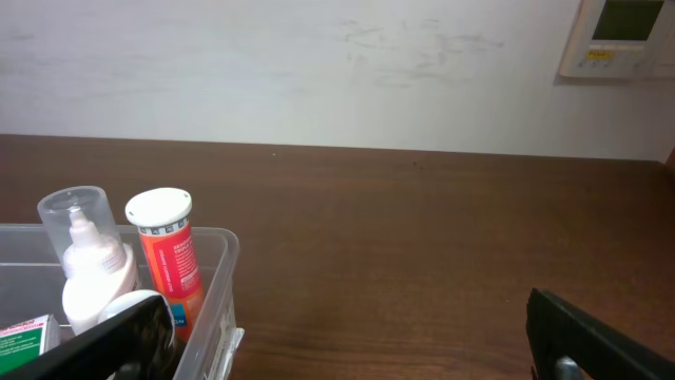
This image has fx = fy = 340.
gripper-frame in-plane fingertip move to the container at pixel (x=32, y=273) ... 23.3 centimetres left and 9.6 centimetres down
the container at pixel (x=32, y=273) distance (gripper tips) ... 28.6 centimetres
